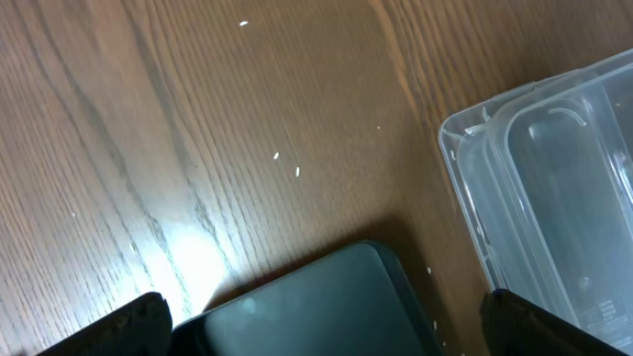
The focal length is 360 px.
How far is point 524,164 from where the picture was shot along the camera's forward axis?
28.8cm

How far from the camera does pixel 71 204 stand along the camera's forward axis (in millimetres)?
298

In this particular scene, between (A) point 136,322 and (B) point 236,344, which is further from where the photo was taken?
(B) point 236,344

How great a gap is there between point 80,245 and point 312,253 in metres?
0.194

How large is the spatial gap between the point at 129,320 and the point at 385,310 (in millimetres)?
247

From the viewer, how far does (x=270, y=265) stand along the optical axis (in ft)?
0.969

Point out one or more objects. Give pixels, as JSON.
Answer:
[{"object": "clear tub", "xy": [585, 206]}]

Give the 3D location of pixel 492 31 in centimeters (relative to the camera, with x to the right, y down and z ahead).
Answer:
(14.6, -12.2, 29.3)

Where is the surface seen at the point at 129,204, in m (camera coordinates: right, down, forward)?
(-0.155, 0.022, 0.297)

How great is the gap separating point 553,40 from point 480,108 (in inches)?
3.33

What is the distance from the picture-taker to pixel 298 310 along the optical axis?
0.962 ft

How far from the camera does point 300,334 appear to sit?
0.293 metres

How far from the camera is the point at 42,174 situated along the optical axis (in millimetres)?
298

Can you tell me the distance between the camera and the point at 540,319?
70 millimetres

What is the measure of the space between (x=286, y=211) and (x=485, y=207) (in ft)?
0.536

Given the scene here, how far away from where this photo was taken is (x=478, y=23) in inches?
11.55

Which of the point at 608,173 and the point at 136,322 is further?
the point at 608,173
